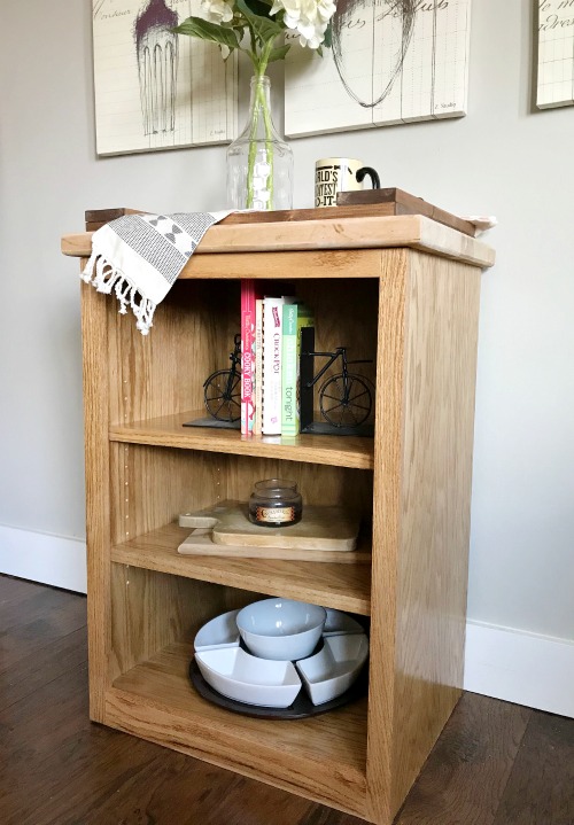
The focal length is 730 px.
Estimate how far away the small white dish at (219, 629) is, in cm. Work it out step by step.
Edge pixels: (194, 639), (240, 639)
Physical span ≈ 8.5 cm
Span in pixels = 240 − 194 = 46 px
Distance from the camera = focal length × physical span ÷ span in pixels = 730 × 8.5 ÷ 46 = 134.9 cm
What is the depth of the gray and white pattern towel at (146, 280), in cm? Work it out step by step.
Edge pixels: (228, 210), (144, 335)
Physical span ≈ 21.7 cm
Span in pixels = √((228 − 144)² + (335 − 210)²) = 151 px
Distance from the camera = focal length × physical span ÷ span in pixels = 730 × 21.7 ÷ 151 = 104.9 cm
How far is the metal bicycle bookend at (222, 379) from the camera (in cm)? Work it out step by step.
Edge pixels: (234, 336), (232, 423)
Physical span ≈ 17.1 cm
Span in pixels = √((234 − 232)² + (423 − 336)²) = 87 px
Distance from the camera = focal length × physical span ÷ span in pixels = 730 × 17.1 ÷ 87 = 143.5 cm
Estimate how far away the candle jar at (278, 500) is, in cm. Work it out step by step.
Edge pixels: (248, 503), (302, 503)
Physical span ≈ 9.5 cm
Span in pixels = 302 − 248 = 54 px
Distance from the camera = focal length × physical span ÷ span in pixels = 730 × 9.5 ÷ 54 = 128.4 cm
